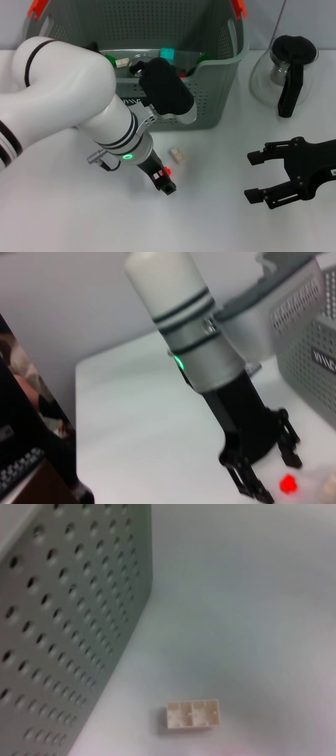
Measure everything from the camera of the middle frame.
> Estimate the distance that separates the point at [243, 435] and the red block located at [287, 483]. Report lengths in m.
0.104 m.
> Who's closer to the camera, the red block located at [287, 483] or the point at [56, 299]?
The red block located at [287, 483].
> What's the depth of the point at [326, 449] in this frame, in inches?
15.2 in.
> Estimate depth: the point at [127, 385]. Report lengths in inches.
24.9 in.
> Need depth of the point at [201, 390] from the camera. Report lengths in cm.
29.0 cm.
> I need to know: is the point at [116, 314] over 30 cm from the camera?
Yes.
